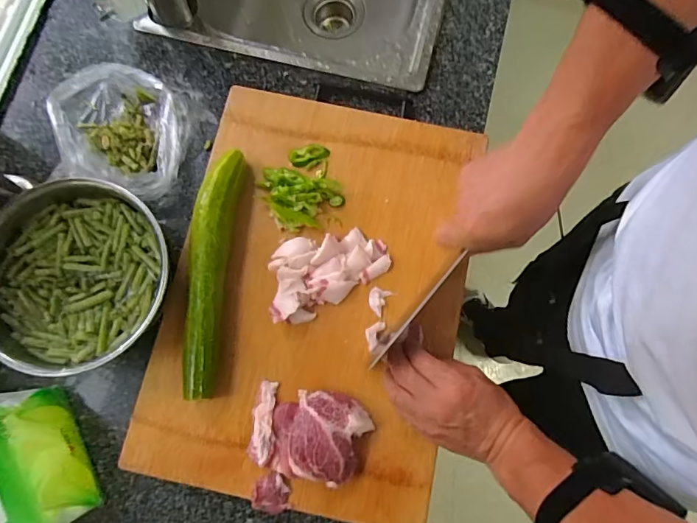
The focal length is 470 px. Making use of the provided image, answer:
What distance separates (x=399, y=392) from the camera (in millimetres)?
444

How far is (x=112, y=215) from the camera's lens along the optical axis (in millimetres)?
499

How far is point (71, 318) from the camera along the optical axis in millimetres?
472

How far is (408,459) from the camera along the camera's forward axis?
47.2 cm

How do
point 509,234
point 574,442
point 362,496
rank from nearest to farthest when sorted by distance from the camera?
point 509,234 → point 362,496 → point 574,442

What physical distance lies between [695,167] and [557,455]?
242 millimetres

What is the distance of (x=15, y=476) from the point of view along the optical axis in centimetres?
43.1

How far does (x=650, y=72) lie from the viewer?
0.332 metres

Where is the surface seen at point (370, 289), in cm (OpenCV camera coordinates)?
(2.5, 3.0, 51.0)

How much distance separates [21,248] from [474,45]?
1.917ft

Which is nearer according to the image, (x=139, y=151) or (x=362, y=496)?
(x=362, y=496)

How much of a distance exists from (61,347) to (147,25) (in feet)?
1.369

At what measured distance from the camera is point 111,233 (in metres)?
0.492

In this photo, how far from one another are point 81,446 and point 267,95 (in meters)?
0.435

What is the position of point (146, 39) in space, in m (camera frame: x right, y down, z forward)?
(-0.262, -0.288, 0.605)

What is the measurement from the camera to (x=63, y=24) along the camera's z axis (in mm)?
612

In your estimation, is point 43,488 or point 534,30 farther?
point 534,30

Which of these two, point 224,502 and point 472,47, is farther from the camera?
point 472,47

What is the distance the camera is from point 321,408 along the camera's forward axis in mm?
461

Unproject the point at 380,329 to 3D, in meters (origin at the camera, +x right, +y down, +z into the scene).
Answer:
(0.034, 0.073, 0.501)

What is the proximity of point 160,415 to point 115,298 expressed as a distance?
12.9 cm

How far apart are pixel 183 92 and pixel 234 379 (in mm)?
360

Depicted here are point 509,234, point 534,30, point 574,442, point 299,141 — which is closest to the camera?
point 509,234
